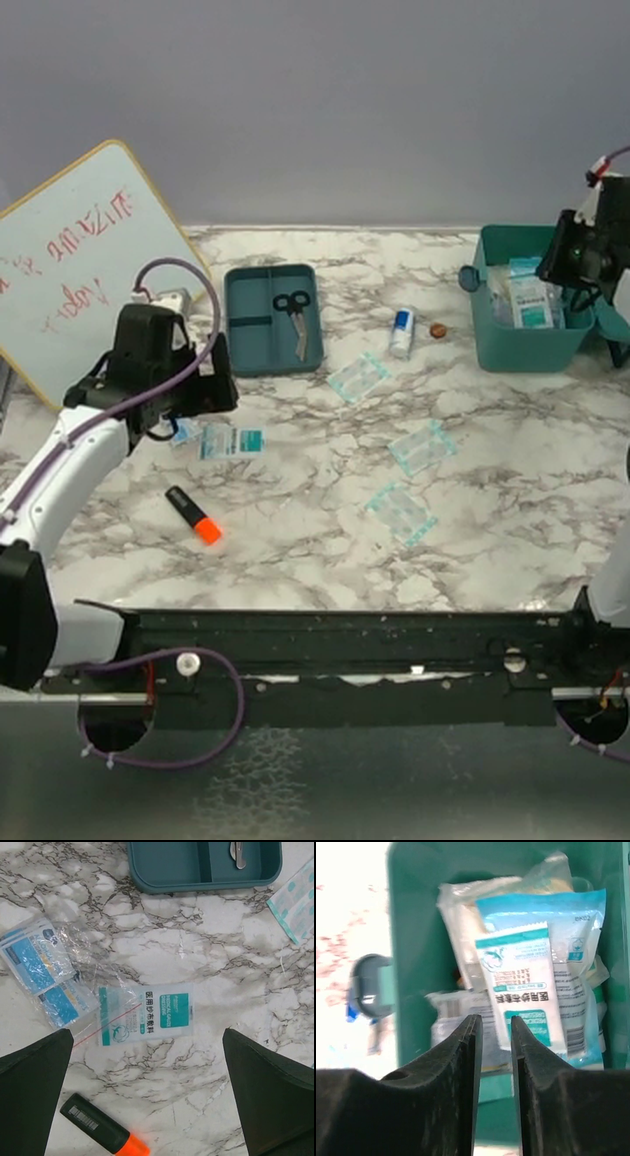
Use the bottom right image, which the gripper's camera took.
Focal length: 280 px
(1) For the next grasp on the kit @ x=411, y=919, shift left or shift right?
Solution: left
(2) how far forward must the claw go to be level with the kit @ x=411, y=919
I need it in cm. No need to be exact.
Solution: 10
